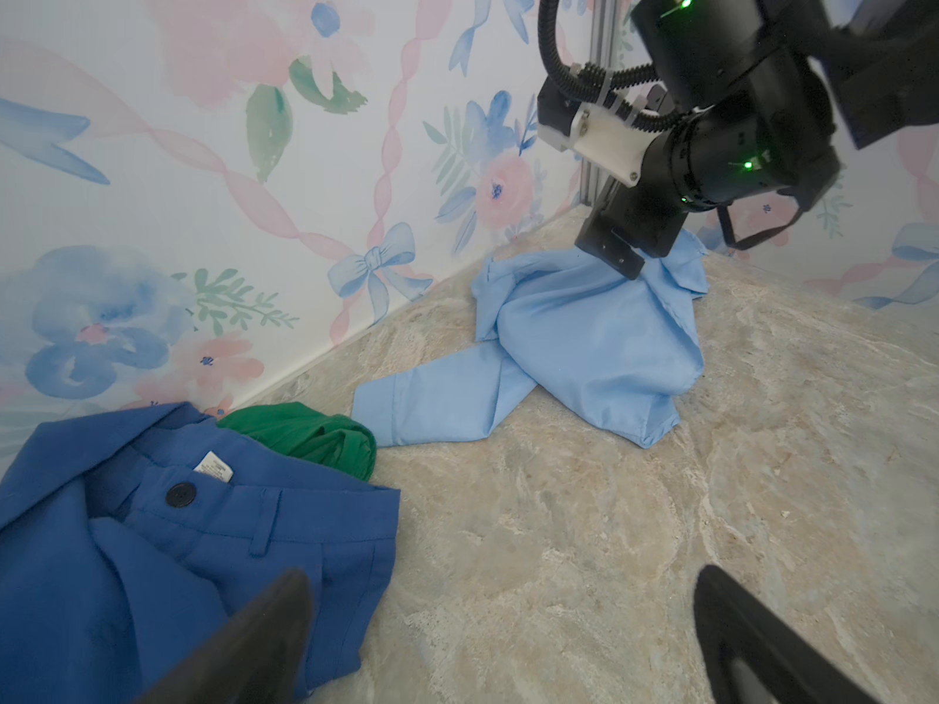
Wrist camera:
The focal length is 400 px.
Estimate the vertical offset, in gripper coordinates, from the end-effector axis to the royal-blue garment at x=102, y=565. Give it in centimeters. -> It's 16 cm down in the gripper's frame.
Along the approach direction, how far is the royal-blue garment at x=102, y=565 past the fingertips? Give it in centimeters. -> 13 cm ahead.
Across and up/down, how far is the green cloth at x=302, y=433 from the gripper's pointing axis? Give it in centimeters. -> The gripper should go 19 cm to the left and 15 cm down.
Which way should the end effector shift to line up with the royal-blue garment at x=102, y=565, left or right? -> Easy: left.
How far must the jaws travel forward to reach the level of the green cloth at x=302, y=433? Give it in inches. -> 10 in along the approach axis.
